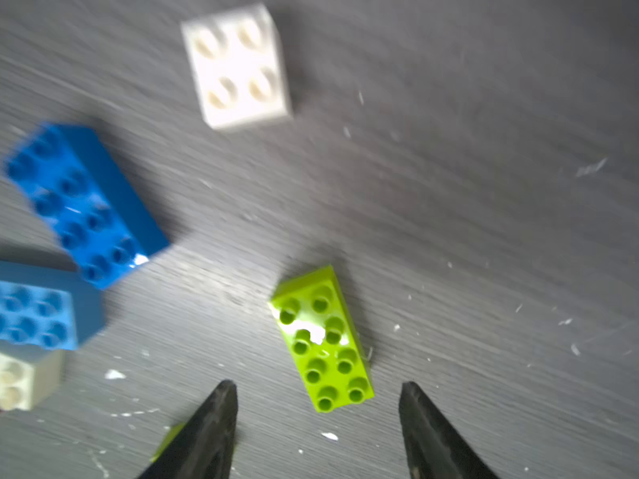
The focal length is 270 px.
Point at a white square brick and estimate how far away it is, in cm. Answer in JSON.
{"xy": [233, 42], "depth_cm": 9.7}
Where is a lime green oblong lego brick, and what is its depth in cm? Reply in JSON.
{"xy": [310, 310], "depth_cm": 12.2}
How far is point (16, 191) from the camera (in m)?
0.14
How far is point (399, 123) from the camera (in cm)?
11.8
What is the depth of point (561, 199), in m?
0.12
